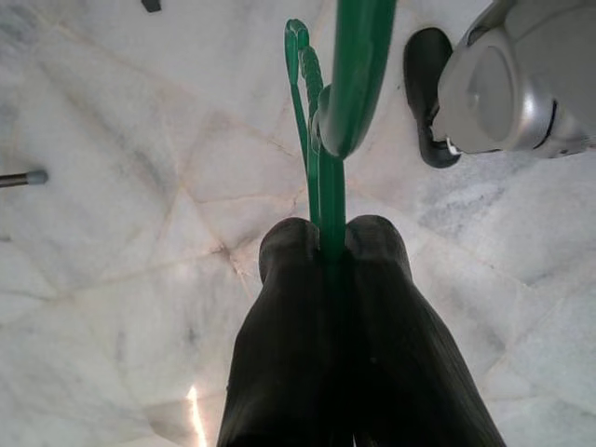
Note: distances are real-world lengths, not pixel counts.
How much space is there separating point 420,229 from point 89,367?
30.68 inches

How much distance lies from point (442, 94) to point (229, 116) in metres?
0.344

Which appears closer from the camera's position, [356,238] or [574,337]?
[356,238]

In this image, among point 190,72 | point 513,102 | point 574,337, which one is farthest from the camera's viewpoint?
point 574,337

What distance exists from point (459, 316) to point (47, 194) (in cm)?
79.0

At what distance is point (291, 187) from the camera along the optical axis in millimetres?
615

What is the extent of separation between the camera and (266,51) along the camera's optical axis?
21.55 inches

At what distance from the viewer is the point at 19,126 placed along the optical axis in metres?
0.648

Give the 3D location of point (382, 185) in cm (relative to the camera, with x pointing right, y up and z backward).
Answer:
(12.9, 6.4, -59.2)

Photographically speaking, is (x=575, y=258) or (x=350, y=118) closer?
(x=350, y=118)

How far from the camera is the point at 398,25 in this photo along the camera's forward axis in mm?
518

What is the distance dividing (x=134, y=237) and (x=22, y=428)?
657 millimetres

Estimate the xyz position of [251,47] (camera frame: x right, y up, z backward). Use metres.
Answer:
(-0.072, 0.265, -0.547)

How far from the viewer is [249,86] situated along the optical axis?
0.567 m

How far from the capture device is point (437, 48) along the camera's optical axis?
1.662ft

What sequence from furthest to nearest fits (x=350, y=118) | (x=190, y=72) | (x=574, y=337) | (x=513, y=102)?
(x=574, y=337)
(x=190, y=72)
(x=513, y=102)
(x=350, y=118)

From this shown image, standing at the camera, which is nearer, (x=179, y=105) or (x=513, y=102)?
(x=513, y=102)

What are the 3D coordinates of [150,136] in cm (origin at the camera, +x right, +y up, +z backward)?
(-25.0, 15.0, -61.9)

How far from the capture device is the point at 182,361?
788mm

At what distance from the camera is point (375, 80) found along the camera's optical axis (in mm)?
69

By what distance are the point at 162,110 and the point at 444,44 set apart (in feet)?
1.426

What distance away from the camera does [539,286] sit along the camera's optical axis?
0.634 meters

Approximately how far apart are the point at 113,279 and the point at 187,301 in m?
0.157
